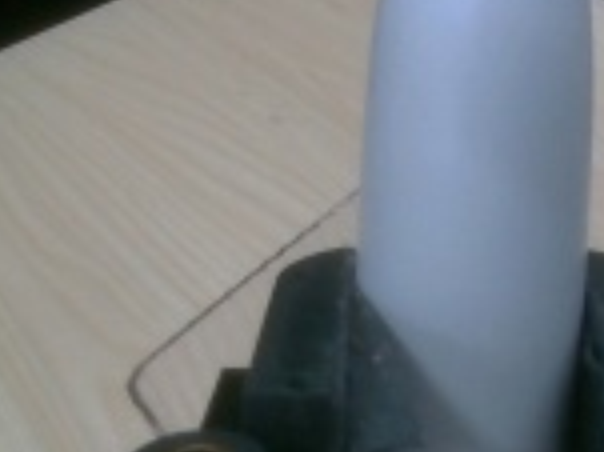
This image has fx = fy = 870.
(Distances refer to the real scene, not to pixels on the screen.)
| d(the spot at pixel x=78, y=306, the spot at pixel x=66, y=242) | 43 millimetres |
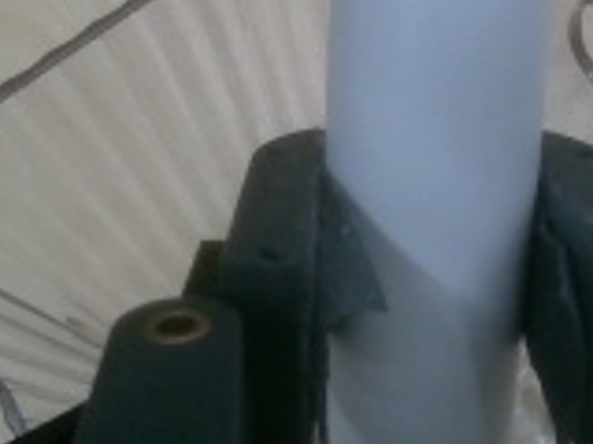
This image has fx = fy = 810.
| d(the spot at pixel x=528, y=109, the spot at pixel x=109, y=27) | 166 millimetres |
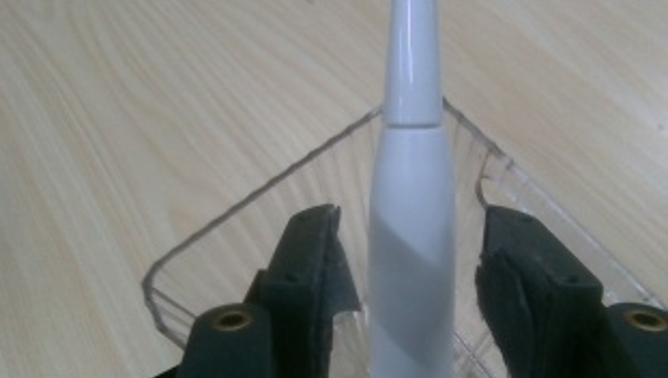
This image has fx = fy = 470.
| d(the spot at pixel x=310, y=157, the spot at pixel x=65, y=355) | 151 millimetres |
